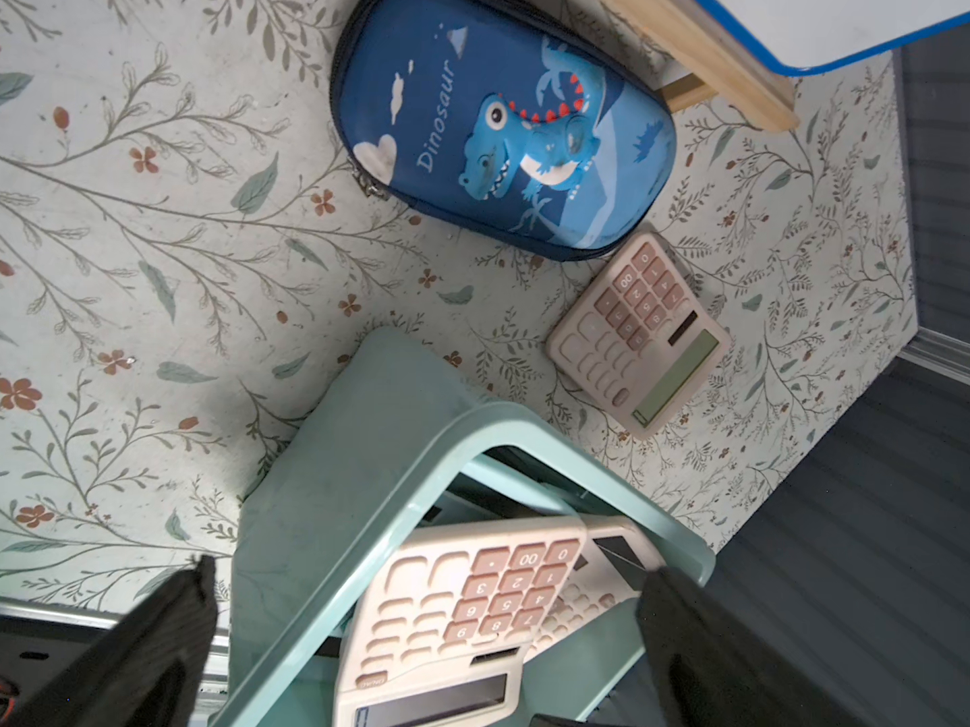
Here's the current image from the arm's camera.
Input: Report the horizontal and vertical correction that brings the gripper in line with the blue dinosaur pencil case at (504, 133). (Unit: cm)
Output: right: 4.4, up: 6.8
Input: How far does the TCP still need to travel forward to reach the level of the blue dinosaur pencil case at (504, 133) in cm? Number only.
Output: 19.6
